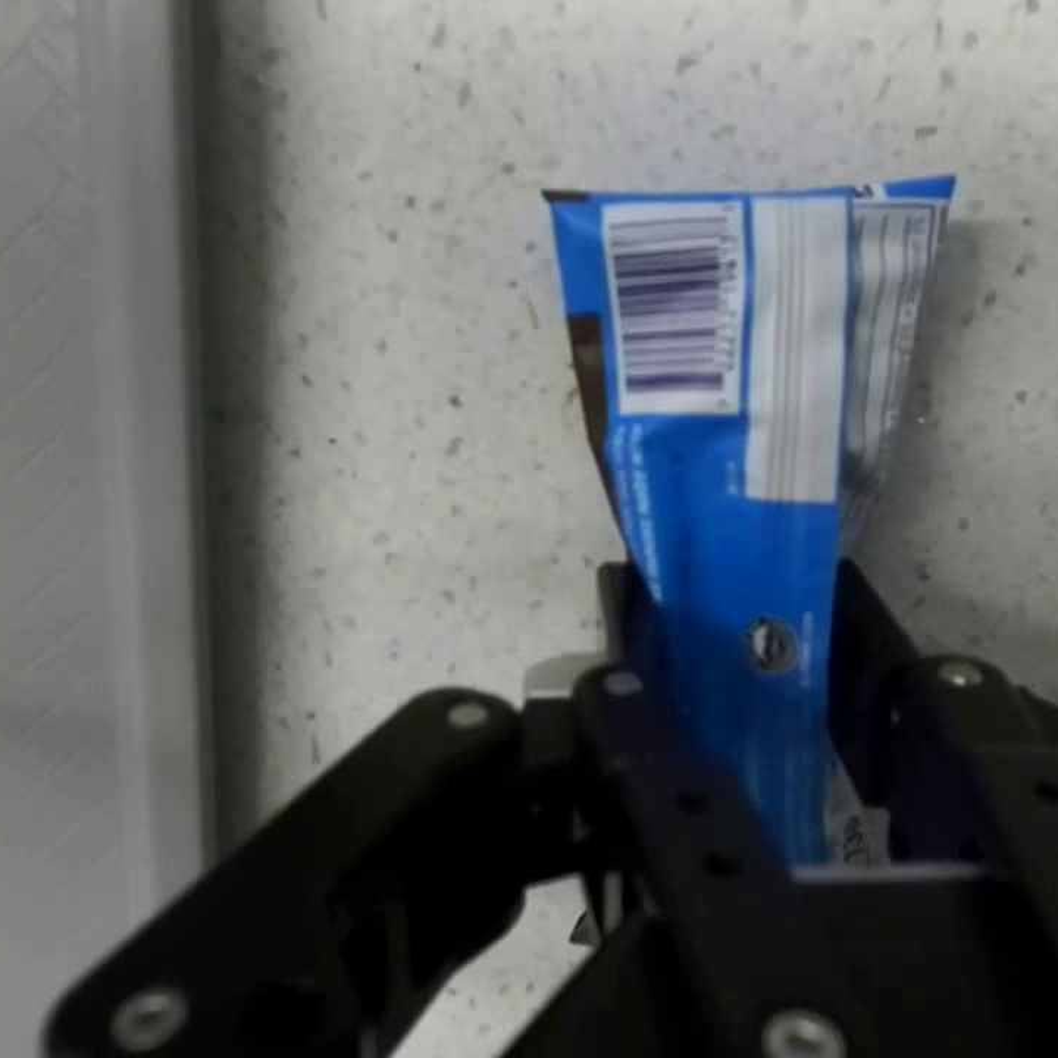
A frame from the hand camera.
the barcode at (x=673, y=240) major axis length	2.7 cm.
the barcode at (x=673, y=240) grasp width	1.7 cm.
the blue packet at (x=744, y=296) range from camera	13.8 cm.
